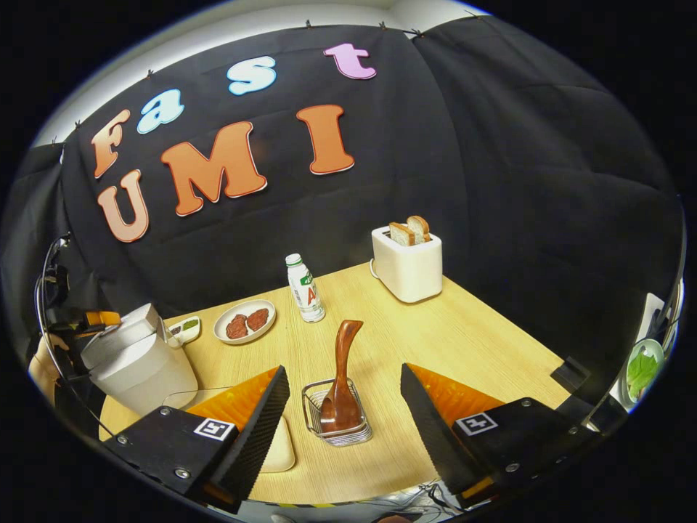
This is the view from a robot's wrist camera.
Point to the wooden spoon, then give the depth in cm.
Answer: (342, 385), 26.7 cm
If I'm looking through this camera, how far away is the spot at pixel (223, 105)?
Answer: 56.5 cm
